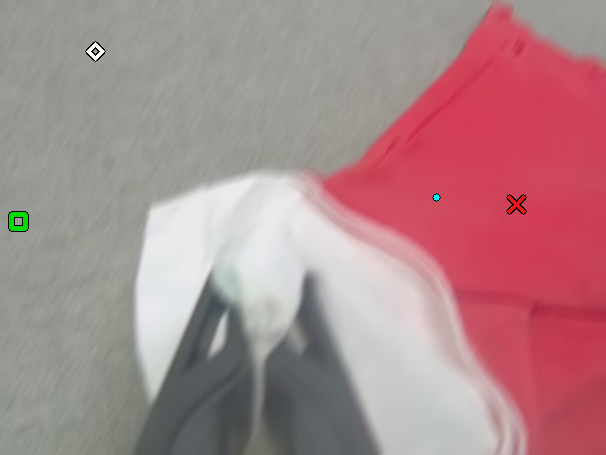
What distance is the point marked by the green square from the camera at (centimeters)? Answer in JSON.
{"estimate_cm": 21.8}

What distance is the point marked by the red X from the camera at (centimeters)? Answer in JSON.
{"estimate_cm": 30.6}

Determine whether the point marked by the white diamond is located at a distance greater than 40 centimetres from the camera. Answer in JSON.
{"estimate": false}

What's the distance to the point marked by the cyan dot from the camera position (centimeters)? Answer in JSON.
{"estimate_cm": 29.5}

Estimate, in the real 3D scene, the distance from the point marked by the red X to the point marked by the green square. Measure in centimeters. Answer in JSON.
{"estimate_cm": 22.7}

